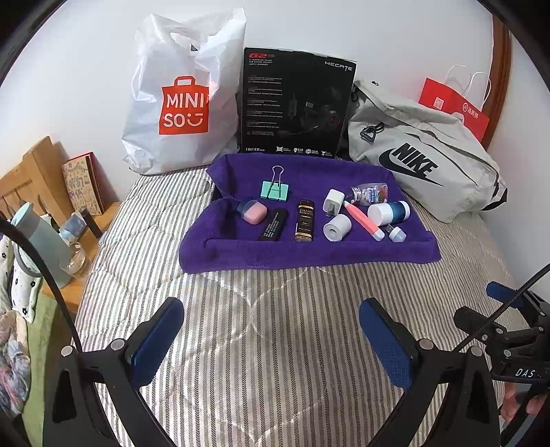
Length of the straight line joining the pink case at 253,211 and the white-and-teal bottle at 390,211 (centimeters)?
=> Somewhere around 21.2 cm.
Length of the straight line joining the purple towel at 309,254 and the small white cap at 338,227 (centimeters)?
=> Somewhere around 5.8 cm.
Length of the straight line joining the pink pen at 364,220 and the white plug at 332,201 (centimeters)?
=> Somewhere around 5.9 cm.
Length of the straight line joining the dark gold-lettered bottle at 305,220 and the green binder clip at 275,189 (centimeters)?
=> Somewhere around 7.5 cm.
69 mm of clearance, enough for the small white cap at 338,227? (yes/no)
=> yes
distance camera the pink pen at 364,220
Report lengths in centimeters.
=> It's 30.5 cm away.
